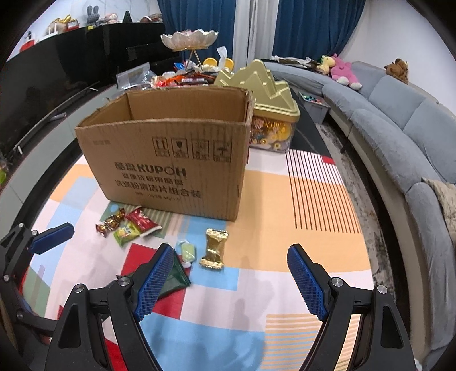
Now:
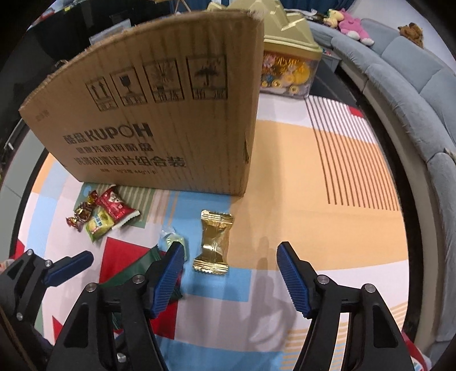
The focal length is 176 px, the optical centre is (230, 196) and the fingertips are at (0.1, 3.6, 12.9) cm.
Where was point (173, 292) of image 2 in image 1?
[182, 283]
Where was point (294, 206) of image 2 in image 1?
[270, 229]
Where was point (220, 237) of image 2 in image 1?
[219, 245]
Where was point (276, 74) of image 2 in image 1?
[264, 134]
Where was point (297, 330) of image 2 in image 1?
[272, 315]
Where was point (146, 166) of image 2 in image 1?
[174, 194]
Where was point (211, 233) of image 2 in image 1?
[213, 242]
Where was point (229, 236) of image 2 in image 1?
[224, 246]
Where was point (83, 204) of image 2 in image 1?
[113, 216]
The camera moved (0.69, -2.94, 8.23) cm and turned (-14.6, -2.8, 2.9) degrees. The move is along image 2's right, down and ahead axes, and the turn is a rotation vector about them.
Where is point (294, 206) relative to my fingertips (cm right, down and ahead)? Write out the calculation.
Same point in image 1: (270, 229)
Lens distortion: small
Without the rotation = (270, 229) rotated by (14.6, 2.8, -2.9) degrees = (279, 182)
Parallax in y = 182 − 206 = -24 px
Pixels from centre = 182 − 196 = -14 px
Depth = (focal length × move down − pixels from centre × move ahead) ÷ parallax = (176 × (-2.94) − (-14) × 8.23) ÷ (-24) = (-517.44 − (-115.22)) ÷ (-24) = -402.22 ÷ (-24) = 16.8 cm
Right of the camera ≈ 6.4 cm
Down from the camera ≈ 1.0 cm
From the fingertips = (right, down, depth) − fingertips = (6.4, 1.0, 16.8) − (0.1, 3.6, 12.9) = (6.3, -2.6, 3.9) cm
Would the fingertips close on that exact spot? no
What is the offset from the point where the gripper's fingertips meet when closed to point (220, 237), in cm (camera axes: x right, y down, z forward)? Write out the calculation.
Same point in image 1: (219, 245)
Lens distortion: small
Without the rotation = (219, 245) rotated by (14.6, 2.8, -2.9) degrees = (229, 199)
Parallax in y = 199 − 237 = -38 px
Pixels from centre = 199 − 196 = 3 px
Depth = (focal length × move down − pixels from centre × move ahead) ÷ parallax = (176 × (-2.94) − 3 × 8.23) ÷ (-38) = (-517.44 − 24.69) ÷ (-38) = -542.13 ÷ (-38) = 14.3 cm
Right of the camera = (x − centre x) × depth ÷ focal length = (220 − 230) × 14.3 ÷ 176 = -0.8 cm
Down from the camera = (y − centre y) × depth ÷ focal length = (237 − 196) × 14.3 ÷ 176 = 3.3 cm
From the fingertips = (right, down, depth) − fingertips = (-0.8, 3.3, 14.3) − (0.1, 3.6, 12.9) = (-0.9, -0.3, 1.4) cm
Would the fingertips close on that exact spot? maybe
